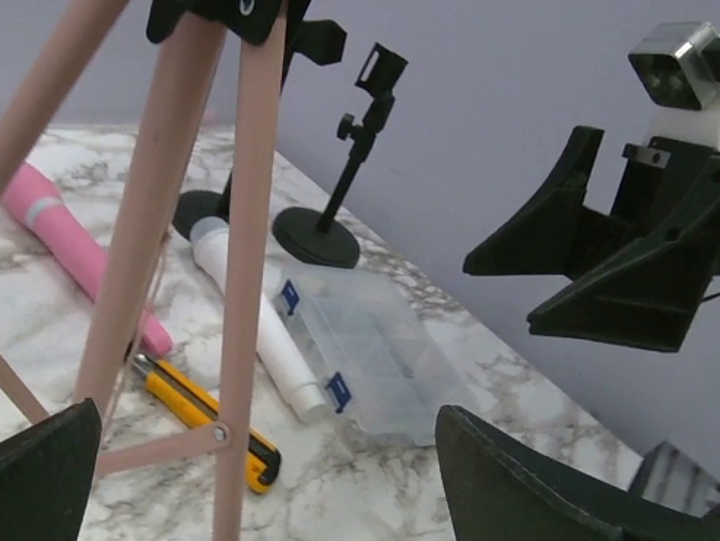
To keep the tripod @ (x=152, y=192) in view, which half of the photo should you cover, the right or left? right
If a loop walks image rows from top to bottom, which of the tripod @ (x=152, y=192) or the white microphone @ (x=295, y=382) does it hit first? the tripod
If the photo were rotated 90 degrees clockwise, would the tripod @ (x=152, y=192) appear above or below the white microphone @ (x=295, y=382)? above
If a level laser beam moves downward across the image from its top, which of the tripod @ (x=152, y=192) or the white microphone @ (x=295, y=382) does it cross first? the tripod
